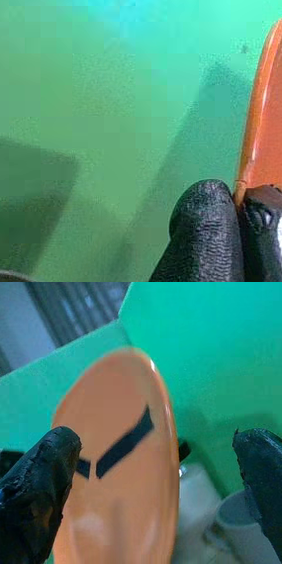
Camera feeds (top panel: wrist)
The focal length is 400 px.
So how far away from us is pixel x=171, y=93 in this picture? Roughly is fine. Answer in a sentence. I'd estimate 41 centimeters.
Measure the straight-line distance from pixel x=206, y=198 to pixel x=163, y=130. Roughly is fine. Tell me briefly. About 35 centimeters, straight-line.
does pixel x=206, y=198 sit further than 10 centimeters away from the lens no
What is the depth value of pixel x=104, y=77? Roughly is fine. Answer in a sentence. The depth is 37 centimeters.
